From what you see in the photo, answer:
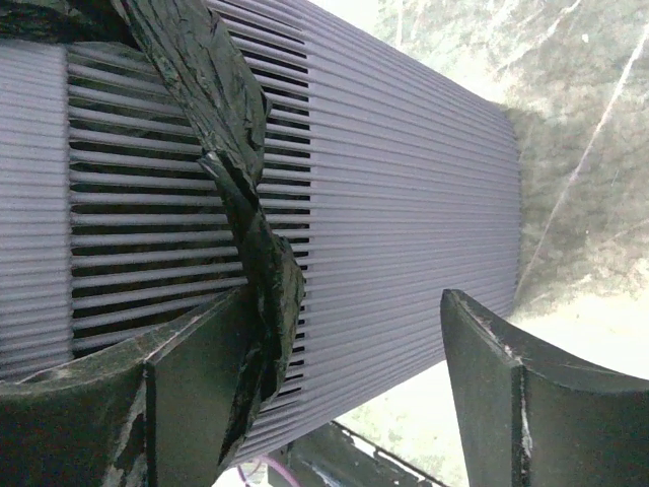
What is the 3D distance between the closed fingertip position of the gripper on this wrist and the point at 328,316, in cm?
2.3

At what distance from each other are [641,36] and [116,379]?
316mm

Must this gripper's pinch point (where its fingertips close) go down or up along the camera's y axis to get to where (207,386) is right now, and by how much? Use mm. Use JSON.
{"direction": "down", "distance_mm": 18}

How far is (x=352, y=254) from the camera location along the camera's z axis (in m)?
0.178

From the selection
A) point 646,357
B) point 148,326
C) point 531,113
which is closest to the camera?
point 148,326

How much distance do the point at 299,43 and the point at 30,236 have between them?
0.347 feet

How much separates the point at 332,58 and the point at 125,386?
0.140 m

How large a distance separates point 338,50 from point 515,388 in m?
0.144

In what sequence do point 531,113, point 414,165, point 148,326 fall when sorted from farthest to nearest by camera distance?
1. point 531,113
2. point 414,165
3. point 148,326

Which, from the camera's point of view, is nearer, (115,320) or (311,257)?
(115,320)

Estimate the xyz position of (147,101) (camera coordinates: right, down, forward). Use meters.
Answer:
(-0.048, -0.039, 0.125)

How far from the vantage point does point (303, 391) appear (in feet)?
0.537

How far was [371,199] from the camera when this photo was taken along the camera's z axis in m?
0.186

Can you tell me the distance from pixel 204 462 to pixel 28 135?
8.9 cm

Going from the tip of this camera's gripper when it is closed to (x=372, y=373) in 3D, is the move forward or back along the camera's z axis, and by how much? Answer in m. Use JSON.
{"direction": "forward", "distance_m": 0.043}

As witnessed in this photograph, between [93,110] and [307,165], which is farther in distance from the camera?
[307,165]

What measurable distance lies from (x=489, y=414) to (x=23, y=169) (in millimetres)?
120

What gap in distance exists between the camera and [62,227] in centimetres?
11.4

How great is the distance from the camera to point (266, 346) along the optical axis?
144 millimetres

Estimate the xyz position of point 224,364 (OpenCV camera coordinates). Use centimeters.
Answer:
(-2.8, 3.4, 12.7)

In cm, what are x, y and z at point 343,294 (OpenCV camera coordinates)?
(0.8, 2.0, 17.6)

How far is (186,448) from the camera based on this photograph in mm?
101

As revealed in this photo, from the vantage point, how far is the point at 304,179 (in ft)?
0.527

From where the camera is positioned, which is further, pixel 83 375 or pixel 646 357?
pixel 646 357

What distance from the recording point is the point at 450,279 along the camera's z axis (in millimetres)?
231

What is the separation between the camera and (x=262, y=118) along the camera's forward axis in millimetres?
135

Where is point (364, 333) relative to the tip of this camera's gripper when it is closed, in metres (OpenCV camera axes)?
(0.010, 0.020, 0.036)
